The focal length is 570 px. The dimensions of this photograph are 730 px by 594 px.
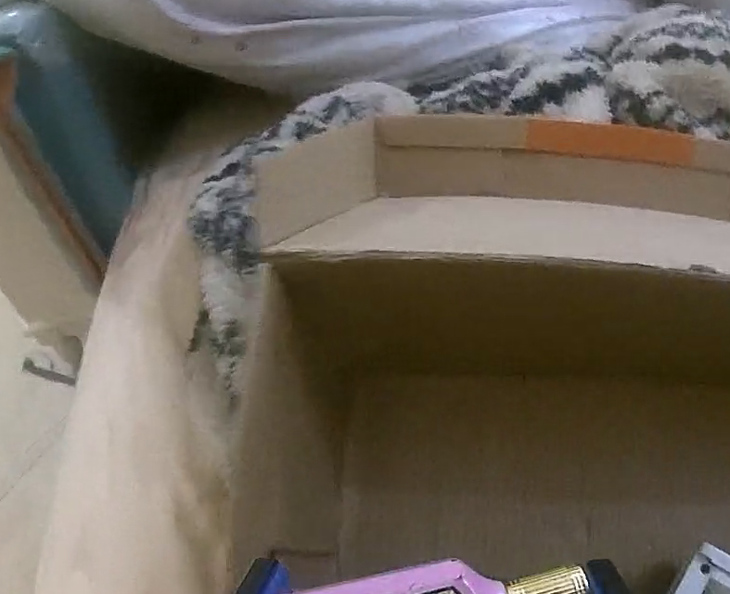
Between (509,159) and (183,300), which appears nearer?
(509,159)

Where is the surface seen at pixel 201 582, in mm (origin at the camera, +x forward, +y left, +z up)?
(242, 82, -132)

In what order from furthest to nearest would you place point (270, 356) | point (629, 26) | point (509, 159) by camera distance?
point (629, 26) → point (509, 159) → point (270, 356)

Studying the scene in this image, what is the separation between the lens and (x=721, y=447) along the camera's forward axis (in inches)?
8.26

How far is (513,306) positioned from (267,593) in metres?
0.116

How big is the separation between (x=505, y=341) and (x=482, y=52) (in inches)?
14.10

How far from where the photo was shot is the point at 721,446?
21.0cm

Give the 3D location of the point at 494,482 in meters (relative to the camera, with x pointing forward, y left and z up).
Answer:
(0.225, -0.054, -0.076)

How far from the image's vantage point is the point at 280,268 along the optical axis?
16.9cm

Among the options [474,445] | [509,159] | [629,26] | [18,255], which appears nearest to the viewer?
[474,445]

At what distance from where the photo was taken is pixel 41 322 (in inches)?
36.02

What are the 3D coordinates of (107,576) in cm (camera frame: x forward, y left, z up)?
(25.4, 14.1, -13.8)

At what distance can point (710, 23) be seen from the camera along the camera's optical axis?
369 millimetres

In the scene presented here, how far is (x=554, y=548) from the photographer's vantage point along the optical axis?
8.17 inches

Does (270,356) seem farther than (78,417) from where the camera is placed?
No

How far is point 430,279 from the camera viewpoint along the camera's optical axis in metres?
0.168

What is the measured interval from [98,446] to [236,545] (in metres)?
0.222

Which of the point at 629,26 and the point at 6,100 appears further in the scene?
the point at 629,26

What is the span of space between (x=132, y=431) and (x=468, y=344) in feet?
0.704

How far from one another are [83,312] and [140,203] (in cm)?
47.7

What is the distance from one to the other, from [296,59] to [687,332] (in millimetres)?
382

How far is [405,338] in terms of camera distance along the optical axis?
0.213m

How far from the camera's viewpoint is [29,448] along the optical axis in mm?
913
